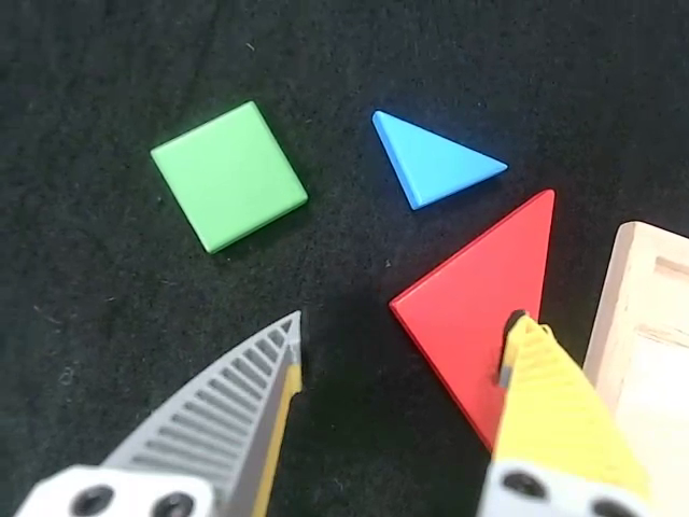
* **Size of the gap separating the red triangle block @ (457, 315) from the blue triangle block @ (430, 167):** 13 millimetres
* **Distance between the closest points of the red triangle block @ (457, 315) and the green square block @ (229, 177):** 41 millimetres
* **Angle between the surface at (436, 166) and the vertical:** 89°
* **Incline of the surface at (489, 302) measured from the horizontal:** 1°
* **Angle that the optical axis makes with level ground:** 80°
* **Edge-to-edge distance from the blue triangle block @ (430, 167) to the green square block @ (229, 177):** 30 millimetres
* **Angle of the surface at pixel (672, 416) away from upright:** 89°
